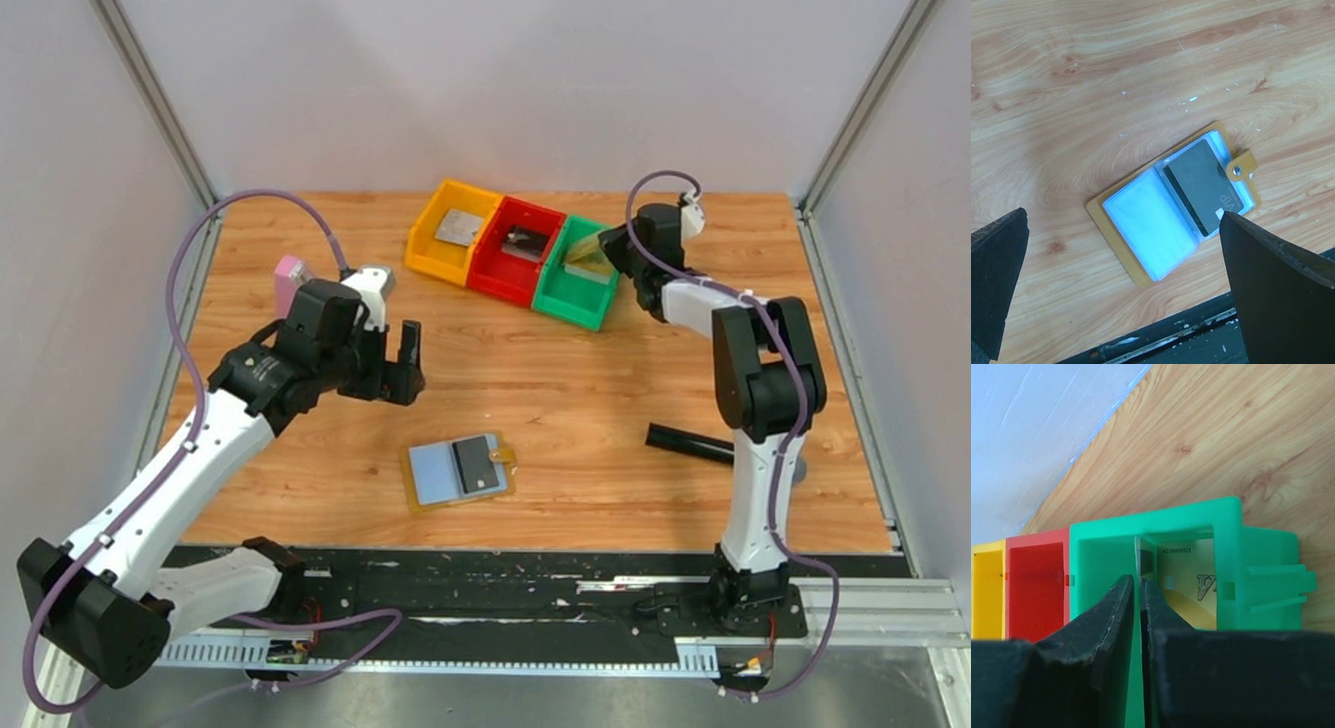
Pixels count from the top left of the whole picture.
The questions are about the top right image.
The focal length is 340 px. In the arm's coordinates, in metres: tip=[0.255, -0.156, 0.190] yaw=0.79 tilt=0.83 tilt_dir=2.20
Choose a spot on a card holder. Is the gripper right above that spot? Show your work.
Card holder: pixel (1150, 215)
Going straight down, the gripper lands at: (1091, 182)
Offset right in the image ≈ 0.056 m
Offset up in the image ≈ -0.031 m
Image right, in the arm's axes = (cos(yaw), sin(yaw)) = (cos(0.79), sin(0.79)) = (0.704, 0.710)
Image up, in the arm's axes = (-sin(yaw), cos(yaw)) = (-0.710, 0.704)
Move = offset right × image right + offset up × image up = 0.056 × (0.704, 0.710) + (-0.031) × (-0.710, 0.704) = (0.061, 0.018) m
Goal = tip + move = (0.255, -0.156) + (0.061, 0.018) = (0.316, -0.138) m
Distance to move = √(0.061² + 0.018²) = 0.064 m
Lined up (within 0.02 m)? 0.064 ≥ 0.02, so no
